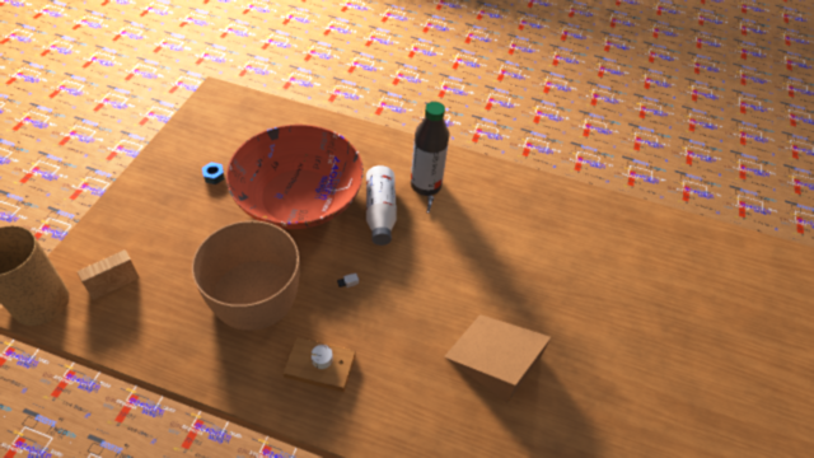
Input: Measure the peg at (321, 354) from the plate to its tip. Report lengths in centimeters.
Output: 1.5
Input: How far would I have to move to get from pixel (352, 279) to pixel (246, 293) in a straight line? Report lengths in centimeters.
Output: 15.6
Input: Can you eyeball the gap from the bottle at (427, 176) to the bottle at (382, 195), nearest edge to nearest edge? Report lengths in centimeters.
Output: 2.8
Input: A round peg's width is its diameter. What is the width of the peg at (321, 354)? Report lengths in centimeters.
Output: 2.8
